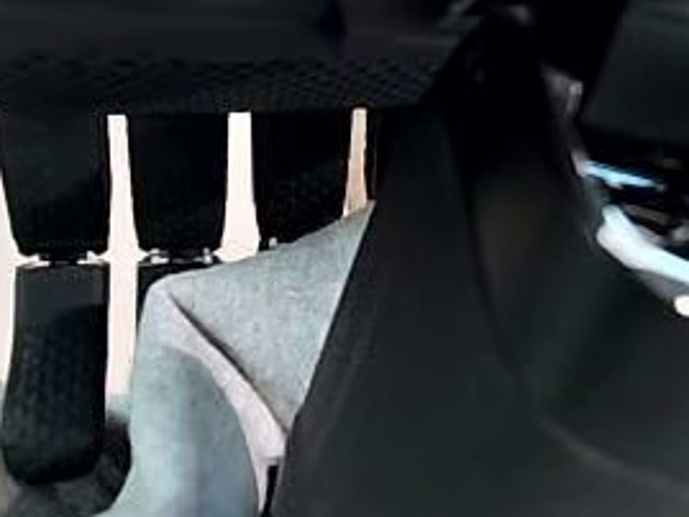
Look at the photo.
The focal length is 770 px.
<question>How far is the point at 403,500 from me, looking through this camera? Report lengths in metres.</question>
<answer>0.083 m</answer>
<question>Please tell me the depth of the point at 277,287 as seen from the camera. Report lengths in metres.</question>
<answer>0.110 m</answer>
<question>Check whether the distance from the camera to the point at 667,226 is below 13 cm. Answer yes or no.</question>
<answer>yes</answer>
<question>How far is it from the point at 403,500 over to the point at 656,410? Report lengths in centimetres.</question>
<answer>2.8 cm</answer>
